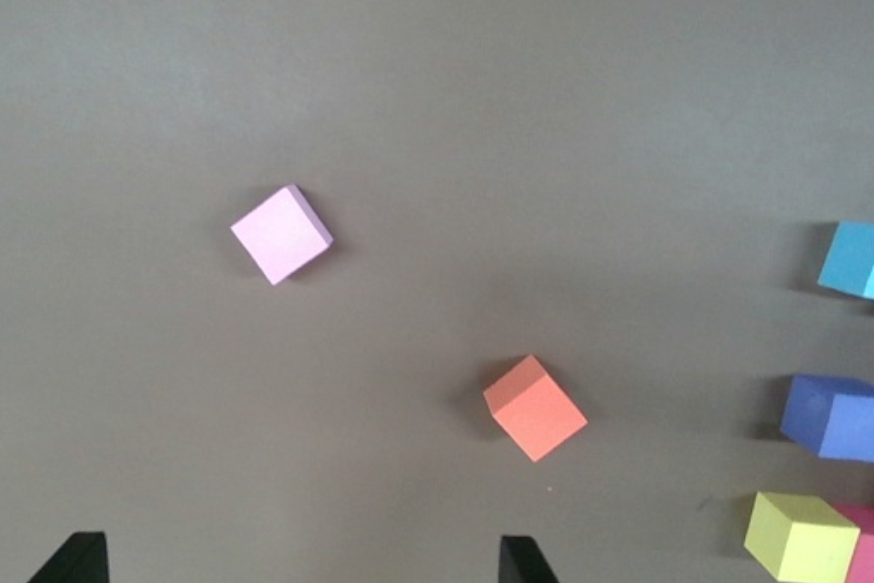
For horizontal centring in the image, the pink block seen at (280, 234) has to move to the right.
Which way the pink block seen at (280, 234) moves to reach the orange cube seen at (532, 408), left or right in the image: right.
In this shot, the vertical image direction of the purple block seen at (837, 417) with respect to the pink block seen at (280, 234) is down.
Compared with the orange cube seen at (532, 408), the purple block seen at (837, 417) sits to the right in the photo.
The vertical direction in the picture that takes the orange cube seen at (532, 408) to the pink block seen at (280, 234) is up.
